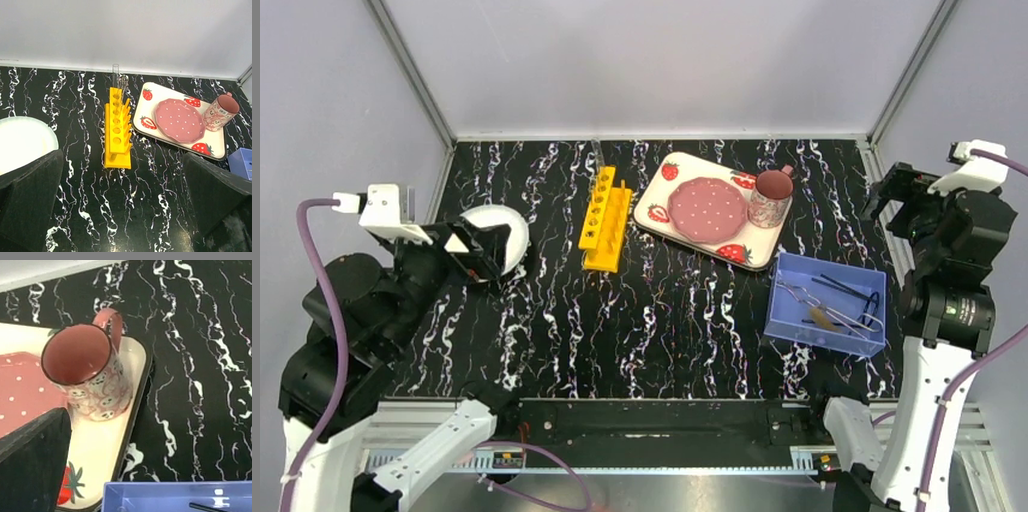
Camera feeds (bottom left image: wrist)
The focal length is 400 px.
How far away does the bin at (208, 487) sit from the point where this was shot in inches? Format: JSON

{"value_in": 17.7}

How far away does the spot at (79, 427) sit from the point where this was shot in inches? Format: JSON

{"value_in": 22.7}

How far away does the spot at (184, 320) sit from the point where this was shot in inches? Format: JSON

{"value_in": 24.7}

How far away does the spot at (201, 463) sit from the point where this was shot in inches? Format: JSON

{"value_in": 20.4}

